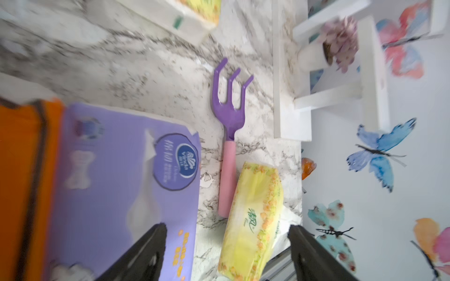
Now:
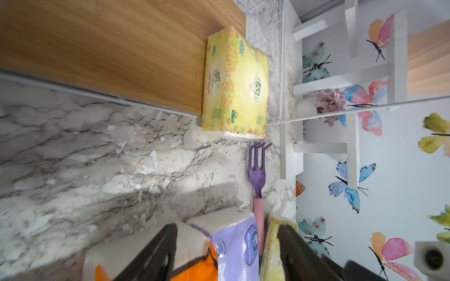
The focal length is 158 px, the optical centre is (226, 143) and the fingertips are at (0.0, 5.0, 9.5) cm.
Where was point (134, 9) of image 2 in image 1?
out of view
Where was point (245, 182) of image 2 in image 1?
[209, 115]
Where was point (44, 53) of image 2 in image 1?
out of view
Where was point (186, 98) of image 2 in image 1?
out of view
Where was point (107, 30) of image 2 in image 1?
out of view
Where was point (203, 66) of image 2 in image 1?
out of view
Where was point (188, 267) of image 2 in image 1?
out of view
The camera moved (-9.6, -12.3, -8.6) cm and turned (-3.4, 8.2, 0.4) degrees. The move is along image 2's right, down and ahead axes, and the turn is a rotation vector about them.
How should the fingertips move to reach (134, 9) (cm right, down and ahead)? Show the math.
In image 1: out of view, so can't triangulate
Depth by eye ≈ 15.1 cm
Right of the camera ≈ -8.9 cm
Down from the camera ≈ -12.0 cm
Offset = (right, down, depth) - fingertips = (-8.9, -12.0, 15.1) - (0.0, 5.0, 9.5) = (-8.9, -17.0, 5.6) cm
Between the fingers? no
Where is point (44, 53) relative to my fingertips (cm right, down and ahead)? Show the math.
In image 1: out of view, so can't triangulate
Depth by eye ≈ 10.9 cm
Right of the camera ≈ -12.6 cm
Down from the camera ≈ -5.8 cm
Offset = (right, down, depth) - fingertips = (-12.6, -5.8, 10.9) - (0.0, 5.0, 9.5) = (-12.6, -10.8, 1.4) cm
Between the fingers? no
